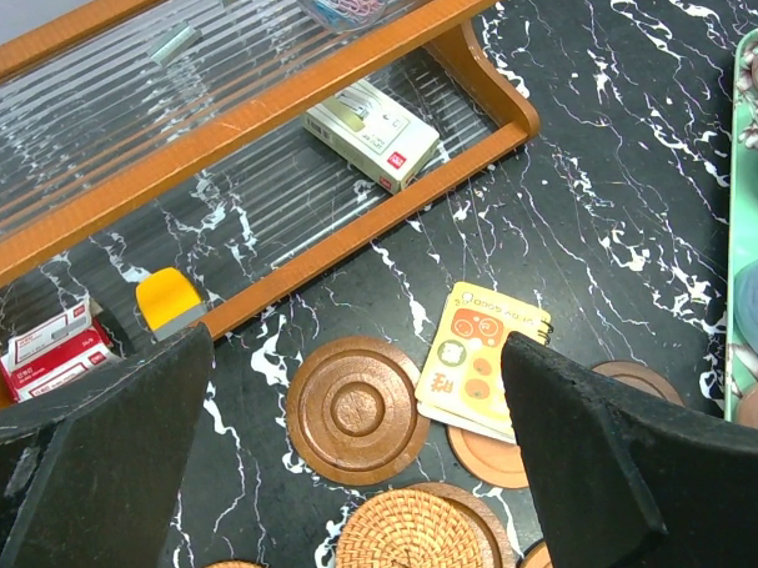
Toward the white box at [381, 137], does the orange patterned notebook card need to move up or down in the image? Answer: Up.
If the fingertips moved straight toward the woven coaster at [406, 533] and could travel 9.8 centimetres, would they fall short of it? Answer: Yes.
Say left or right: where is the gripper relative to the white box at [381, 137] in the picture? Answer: Left.
